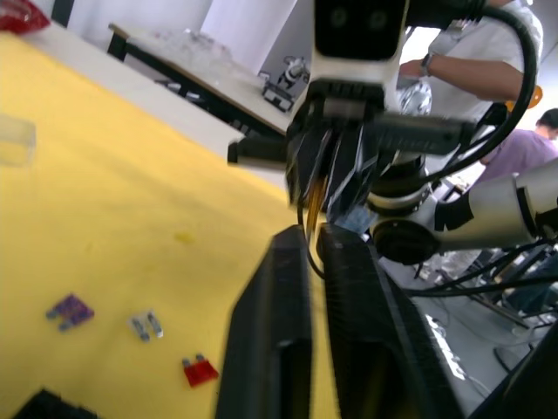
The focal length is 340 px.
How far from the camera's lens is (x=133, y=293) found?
22.2 cm

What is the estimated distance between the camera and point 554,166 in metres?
0.296

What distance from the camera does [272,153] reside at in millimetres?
169

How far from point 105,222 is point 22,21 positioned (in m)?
0.445

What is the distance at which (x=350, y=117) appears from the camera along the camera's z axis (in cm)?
16.4

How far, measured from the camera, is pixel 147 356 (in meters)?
0.189

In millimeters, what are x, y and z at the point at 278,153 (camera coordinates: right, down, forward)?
(0, -24, 169)

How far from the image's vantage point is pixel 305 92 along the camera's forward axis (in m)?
0.190

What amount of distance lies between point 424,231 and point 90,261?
11.88 inches

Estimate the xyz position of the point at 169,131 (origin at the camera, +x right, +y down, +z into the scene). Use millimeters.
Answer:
(-161, -105, 502)

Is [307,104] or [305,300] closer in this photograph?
[305,300]

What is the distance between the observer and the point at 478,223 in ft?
1.072

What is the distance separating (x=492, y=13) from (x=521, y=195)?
0.213 m

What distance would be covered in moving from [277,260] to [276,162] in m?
0.100

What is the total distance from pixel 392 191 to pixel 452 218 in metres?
0.074

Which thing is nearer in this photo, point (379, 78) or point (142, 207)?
point (379, 78)

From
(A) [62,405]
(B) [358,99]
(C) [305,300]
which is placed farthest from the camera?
(B) [358,99]

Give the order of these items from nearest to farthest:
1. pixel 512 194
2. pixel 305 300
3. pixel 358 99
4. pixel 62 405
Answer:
pixel 305 300 < pixel 62 405 < pixel 358 99 < pixel 512 194

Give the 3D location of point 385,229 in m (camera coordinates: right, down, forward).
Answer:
(0.114, 0.028, 0.363)

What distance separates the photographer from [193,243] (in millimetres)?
299

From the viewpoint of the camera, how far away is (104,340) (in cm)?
18.5

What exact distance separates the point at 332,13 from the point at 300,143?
63mm

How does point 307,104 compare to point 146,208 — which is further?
point 146,208
